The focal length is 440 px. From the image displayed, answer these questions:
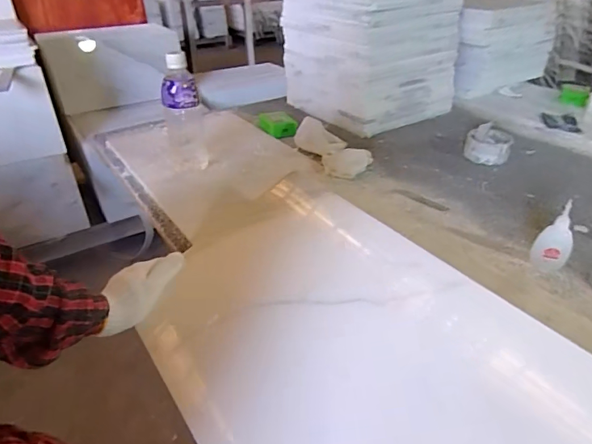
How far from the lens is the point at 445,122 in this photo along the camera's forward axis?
106.4cm

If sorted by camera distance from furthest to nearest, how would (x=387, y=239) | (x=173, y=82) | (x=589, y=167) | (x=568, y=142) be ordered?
(x=568, y=142), (x=589, y=167), (x=173, y=82), (x=387, y=239)

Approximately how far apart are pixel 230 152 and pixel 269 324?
1.603ft

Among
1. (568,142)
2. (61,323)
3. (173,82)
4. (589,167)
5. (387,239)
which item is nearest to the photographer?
(61,323)

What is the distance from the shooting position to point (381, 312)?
1.485 ft

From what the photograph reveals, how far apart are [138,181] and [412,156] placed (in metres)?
0.53

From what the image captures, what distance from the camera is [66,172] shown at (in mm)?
1702

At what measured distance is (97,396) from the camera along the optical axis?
133.2 cm

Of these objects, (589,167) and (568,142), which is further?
(568,142)

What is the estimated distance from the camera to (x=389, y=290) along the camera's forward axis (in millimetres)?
463

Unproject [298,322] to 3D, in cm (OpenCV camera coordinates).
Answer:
(0.3, 11.0, 48.1)

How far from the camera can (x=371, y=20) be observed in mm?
872

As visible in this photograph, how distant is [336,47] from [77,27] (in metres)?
1.87

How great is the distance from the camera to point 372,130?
3.167 ft

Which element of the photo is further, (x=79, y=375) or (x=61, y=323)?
(x=79, y=375)

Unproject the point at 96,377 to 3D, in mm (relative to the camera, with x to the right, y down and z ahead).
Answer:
(-612, 478, 1349)

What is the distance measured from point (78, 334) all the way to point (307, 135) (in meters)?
0.58

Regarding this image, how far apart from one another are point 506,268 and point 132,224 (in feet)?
5.24

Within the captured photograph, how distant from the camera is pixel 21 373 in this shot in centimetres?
131.9

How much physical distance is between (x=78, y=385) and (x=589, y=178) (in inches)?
56.39

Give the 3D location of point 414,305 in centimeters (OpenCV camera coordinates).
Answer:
(12.0, 8.4, 44.4)

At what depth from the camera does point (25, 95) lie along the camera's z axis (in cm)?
167.8

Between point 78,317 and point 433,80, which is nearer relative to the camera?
point 78,317
